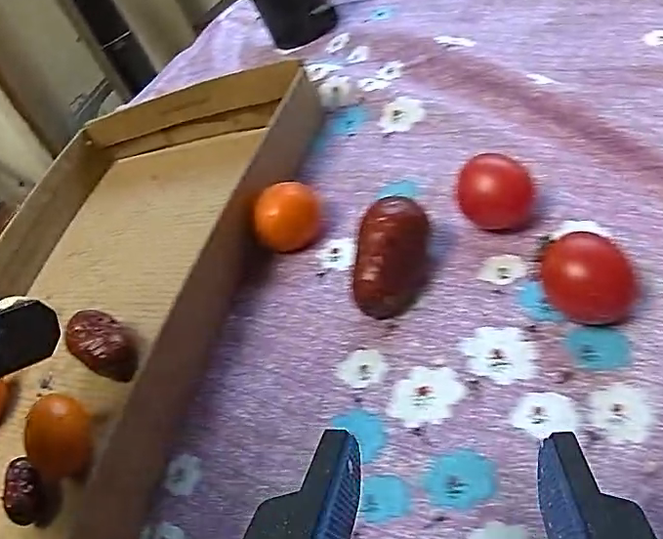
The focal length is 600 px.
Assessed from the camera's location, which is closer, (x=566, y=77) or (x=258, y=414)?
(x=258, y=414)

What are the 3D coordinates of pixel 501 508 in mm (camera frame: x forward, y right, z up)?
(161, 48, -70)

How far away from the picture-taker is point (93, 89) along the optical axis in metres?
2.141

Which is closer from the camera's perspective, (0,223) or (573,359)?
(573,359)

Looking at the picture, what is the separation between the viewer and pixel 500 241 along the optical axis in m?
0.229

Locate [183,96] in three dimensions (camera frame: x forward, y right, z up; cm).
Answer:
(37.3, -9.9, 11.1)

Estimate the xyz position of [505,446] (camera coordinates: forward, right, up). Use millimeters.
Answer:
(173, 52, -54)

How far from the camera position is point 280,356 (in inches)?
9.40

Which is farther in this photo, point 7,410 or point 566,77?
point 7,410

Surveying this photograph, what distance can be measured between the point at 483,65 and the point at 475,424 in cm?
19.6

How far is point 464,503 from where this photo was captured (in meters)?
0.168

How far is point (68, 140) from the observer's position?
6.918 ft

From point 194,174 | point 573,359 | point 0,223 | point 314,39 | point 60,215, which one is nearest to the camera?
point 573,359

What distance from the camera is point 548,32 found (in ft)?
1.036

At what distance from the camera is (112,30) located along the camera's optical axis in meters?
1.809

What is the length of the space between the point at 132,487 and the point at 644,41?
0.326 m

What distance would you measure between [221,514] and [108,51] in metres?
1.987

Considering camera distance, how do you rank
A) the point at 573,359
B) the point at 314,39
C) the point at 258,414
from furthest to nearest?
the point at 314,39 > the point at 258,414 > the point at 573,359

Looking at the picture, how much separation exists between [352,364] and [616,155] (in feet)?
0.454

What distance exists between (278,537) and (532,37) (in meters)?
0.317

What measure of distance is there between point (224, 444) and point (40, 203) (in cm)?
26.6

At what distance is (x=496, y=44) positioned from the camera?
324mm

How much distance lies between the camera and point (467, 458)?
177mm
